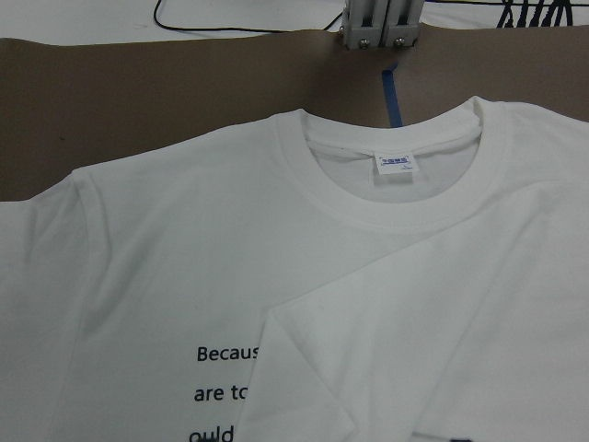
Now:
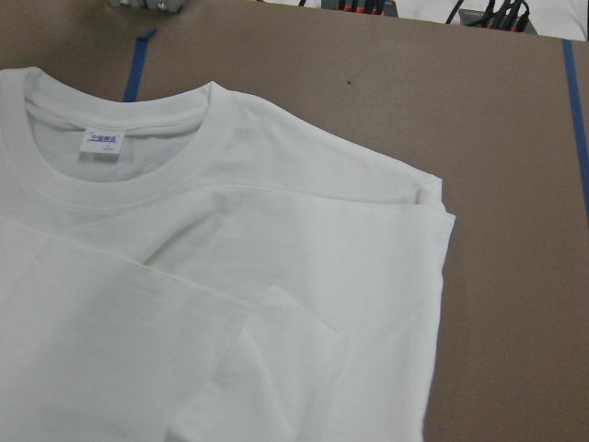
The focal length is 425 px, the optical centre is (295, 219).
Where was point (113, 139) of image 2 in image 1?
[405, 160]
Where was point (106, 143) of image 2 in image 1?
[400, 164]
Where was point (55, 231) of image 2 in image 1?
[387, 255]
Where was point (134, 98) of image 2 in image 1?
[401, 124]
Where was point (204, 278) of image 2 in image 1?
[560, 280]
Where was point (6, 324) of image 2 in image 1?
[381, 358]
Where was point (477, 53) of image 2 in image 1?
out of view
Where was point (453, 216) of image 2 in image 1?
out of view
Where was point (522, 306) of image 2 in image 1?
out of view
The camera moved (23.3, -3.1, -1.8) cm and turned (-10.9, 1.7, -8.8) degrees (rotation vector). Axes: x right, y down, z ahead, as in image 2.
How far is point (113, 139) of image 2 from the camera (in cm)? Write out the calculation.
Match in image 1: (405, 160)
Lens distortion: small
Corrected for the turn = (405, 160) rotated by (10.9, -1.7, 8.8) degrees = (410, 93)
Disparity in x = 410 − 113 = 297 px
Pixels from centre = 410 − 295 = 115 px
Depth = (focal length × move right − pixels from centre × move ahead) / disparity = (425 × 23.3 − 115 × (-1.8)) / 297 = (9902.5 − (-207)) / 297 = 10109.5 / 297 = 34.0 cm
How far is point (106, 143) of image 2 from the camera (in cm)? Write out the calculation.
Match in image 1: (400, 164)
Lens distortion: small
Corrected for the turn = (400, 164) rotated by (10.9, -1.7, 8.8) degrees = (404, 96)
Disparity in x = 404 − 106 = 298 px
Pixels from centre = 404 − 295 = 109 px
Depth = (focal length × move right − pixels from centre × move ahead) / disparity = (425 × 23.3 − 109 × (-1.8)) / 298 = (9902.5 − (-196.2)) / 298 = 10098.7 / 298 = 33.9 cm
